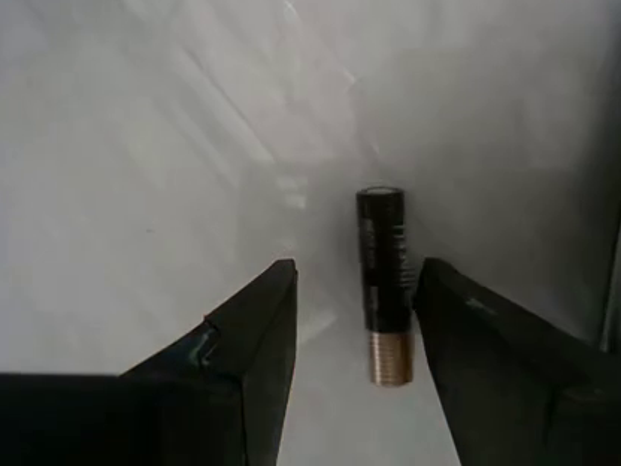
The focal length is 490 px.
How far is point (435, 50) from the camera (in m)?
0.096
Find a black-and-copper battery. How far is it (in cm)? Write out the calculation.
Position in the image: (384, 280)
Edges: (379, 187), (393, 386)
Apparent span = sqrt((393 - 379)^2 + (386 - 187)^2) = 199 px
Actual span: about 4.4 cm
Depth = focal length * actual span / apparent span = 490 * 4.4 / 199 = 10.8 cm
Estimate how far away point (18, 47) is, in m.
0.120
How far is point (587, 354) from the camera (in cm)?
6.3
